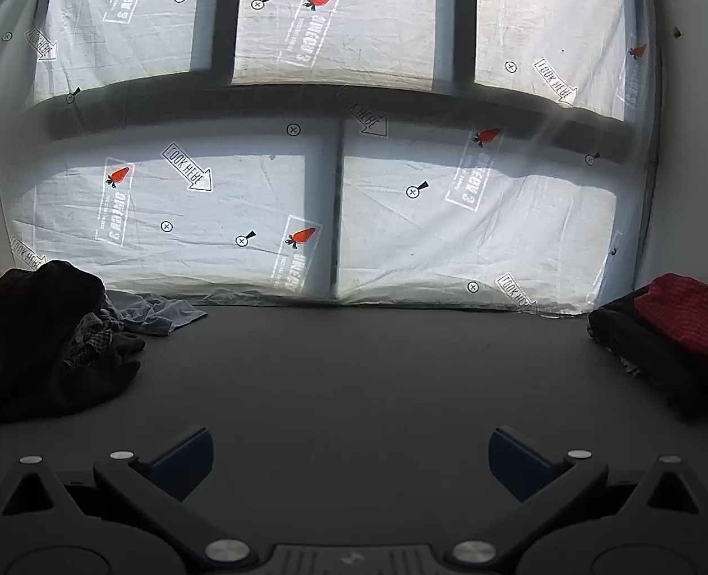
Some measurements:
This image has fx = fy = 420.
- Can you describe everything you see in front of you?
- I see a dark, flat surface with a heap of dark and light fabric on the left and a folded stack of black and red fabric on the right. Behind it hangs a pale, translucent sheet printed with arrows, carrot-like shapes and small circled crosses, with light coming through it. My open gripper is at the bottom of the view.
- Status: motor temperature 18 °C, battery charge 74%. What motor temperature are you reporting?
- My motor temperature is 18 °C.
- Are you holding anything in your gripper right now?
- No, my gripper is open and there is nothing between its fingers.
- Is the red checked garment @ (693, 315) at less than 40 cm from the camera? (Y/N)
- N
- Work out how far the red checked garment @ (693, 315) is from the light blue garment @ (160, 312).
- 115.6 cm
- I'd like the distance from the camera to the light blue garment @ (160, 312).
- 86.9 cm
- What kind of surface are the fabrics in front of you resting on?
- They are resting on a flat, dark grey surface.
